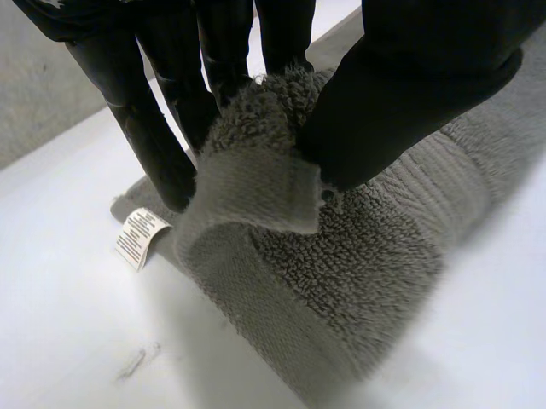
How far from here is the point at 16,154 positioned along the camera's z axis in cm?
57.7

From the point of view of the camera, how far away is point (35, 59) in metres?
0.549

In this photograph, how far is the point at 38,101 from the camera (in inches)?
22.49

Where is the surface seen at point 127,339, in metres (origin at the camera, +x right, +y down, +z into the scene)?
(-0.085, 0.077, 0.192)

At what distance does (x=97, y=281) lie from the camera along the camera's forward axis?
0.240 meters

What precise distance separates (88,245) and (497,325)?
0.963ft

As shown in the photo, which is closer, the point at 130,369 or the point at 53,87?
the point at 130,369

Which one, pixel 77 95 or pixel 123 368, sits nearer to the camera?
pixel 123 368

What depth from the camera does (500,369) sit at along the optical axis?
143 mm

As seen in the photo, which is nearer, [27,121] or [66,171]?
[66,171]

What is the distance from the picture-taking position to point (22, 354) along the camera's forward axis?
21.8 centimetres

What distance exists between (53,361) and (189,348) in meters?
0.096

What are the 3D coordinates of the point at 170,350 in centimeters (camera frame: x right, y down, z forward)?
(-5.5, 7.7, 17.7)

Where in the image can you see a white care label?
(138,238)

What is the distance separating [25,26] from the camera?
52.8 centimetres

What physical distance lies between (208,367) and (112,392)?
0.179 ft

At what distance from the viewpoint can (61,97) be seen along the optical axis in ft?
1.930

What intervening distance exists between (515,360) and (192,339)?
0.152 metres
